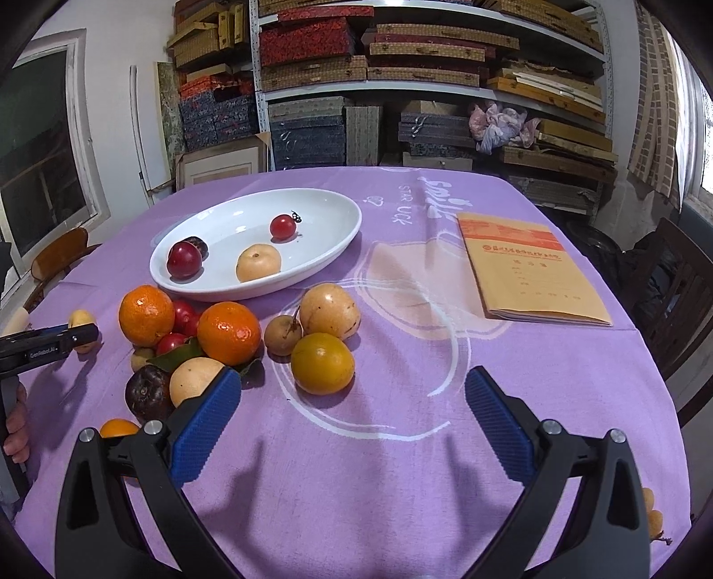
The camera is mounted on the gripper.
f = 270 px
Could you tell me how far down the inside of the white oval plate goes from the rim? about 1.2 inches
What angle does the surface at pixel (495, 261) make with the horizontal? about 3 deg
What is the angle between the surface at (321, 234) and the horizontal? about 4 deg
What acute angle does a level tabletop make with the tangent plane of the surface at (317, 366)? about 39 deg
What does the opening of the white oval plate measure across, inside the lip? about 9.7 inches
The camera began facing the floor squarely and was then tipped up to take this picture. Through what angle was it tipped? about 52 deg
